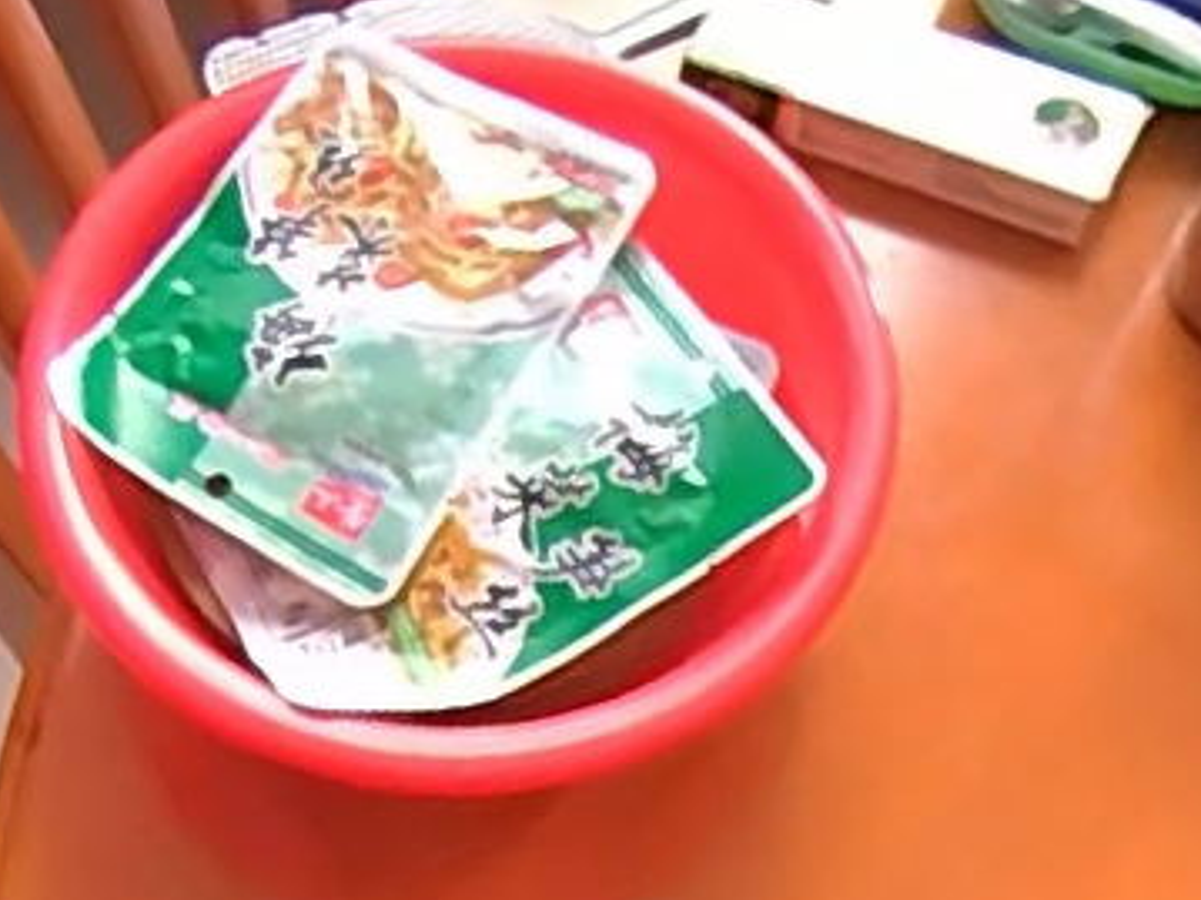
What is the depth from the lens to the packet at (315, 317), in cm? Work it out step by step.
Edge pixels: (486, 93), (201, 525)
Actual size across the view ~ 14.5 cm
Size in the image = sqrt((486 - 201)**2 + (525 - 93)**2) = 518 px
Focal length ~ 1890 px
Distance = focal length * actual size / size in the image = 1890 * 14.5 / 518 = 52.9 cm
